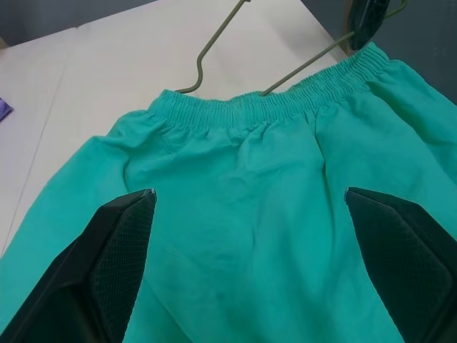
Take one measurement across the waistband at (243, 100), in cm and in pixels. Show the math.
Actual size ≈ 20.0 cm
Opposite edges: (163, 119), (384, 68)
Size in the image = √((384 - 163)² + (119 - 68)²) = 227 px
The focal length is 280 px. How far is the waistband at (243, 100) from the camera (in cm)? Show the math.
Distance from the camera = focal length · actual size / size in the image = 280 · 20.0 / 227 = 24.7 cm
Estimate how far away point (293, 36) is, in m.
0.362
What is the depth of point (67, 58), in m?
0.471
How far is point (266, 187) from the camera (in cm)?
21.0
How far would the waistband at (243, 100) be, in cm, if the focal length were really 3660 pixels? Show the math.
Distance from the camera = focal length · actual size / size in the image = 3660 · 20.0 / 227 = 322.5 cm
